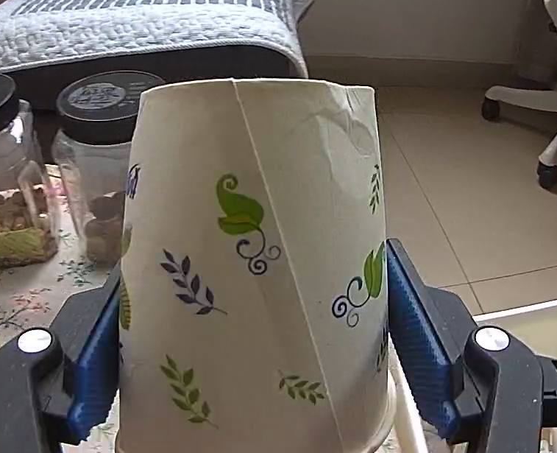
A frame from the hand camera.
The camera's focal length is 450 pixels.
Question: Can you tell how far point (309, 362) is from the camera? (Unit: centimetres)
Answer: 8.6 centimetres

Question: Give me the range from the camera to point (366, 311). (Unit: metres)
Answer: 0.094 metres

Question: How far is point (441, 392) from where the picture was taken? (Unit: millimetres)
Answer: 76 millimetres

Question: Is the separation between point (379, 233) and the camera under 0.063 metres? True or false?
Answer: False

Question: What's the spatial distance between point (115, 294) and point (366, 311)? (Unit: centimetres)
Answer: 5.7 centimetres

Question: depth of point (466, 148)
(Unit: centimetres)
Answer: 105.8 centimetres

